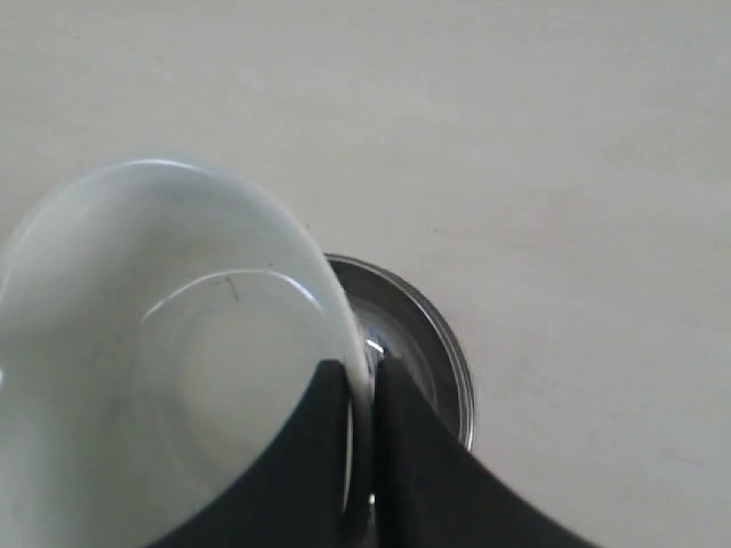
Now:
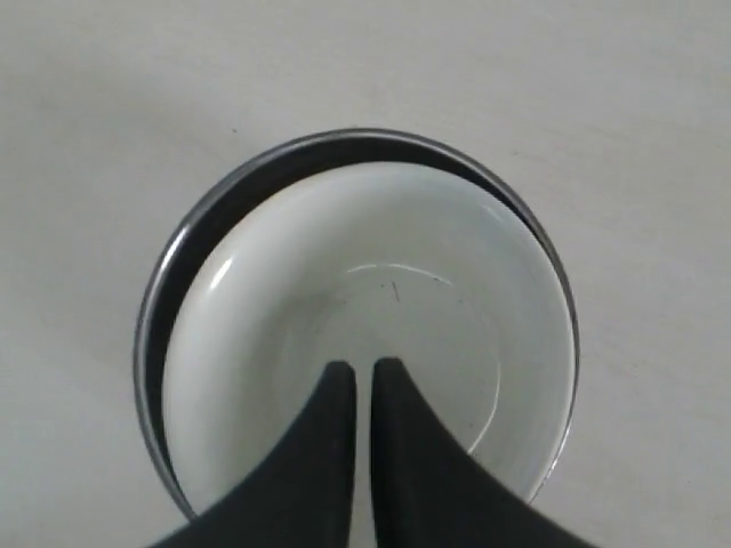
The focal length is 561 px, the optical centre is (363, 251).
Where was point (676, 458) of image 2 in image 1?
[587, 448]
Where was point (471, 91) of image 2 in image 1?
[387, 181]
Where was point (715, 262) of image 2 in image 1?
[592, 289]
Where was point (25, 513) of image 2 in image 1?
out of view
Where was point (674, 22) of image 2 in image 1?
[533, 99]
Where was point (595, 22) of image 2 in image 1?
[473, 109]
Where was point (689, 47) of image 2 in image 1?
[547, 118]
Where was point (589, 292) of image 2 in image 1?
[503, 330]
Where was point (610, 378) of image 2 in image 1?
[529, 395]
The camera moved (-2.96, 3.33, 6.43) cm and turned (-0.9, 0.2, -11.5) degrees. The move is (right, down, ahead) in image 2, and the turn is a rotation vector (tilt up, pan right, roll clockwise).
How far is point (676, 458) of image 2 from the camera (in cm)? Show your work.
Match in image 1: (587, 448)
Lens distortion: small
Without the rotation = (587, 448) rotated by (0.9, -0.2, 11.5) degrees = (541, 478)
Shift in x = 541 - 676 = -135 px
Pixels from centre = 541 - 363 = 178 px
Depth = (focal length * move right - pixels from centre * move ahead) / shift = (561 * (-2.96) - 178 * 6.43) / (-135) = (-1660.56 - 1144.54) / (-135) = -2805.1 / (-135) = 20.8 cm
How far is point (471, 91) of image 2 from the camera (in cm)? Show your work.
Match in image 1: (387, 181)
Lens distortion: small
Without the rotation = (387, 181) rotated by (0.9, -0.2, 11.5) degrees = (399, 178)
Shift in y = 178 - 91 = 87 px
Pixels from centre = 178 - 251 = -73 px
Depth = (focal length * move down - pixels from centre * move ahead) / shift = (561 * 3.33 - (-73) * 6.43) / 87 = (1868.13 - (-469.39)) / 87 = 2337.52 / 87 = 26.9 cm
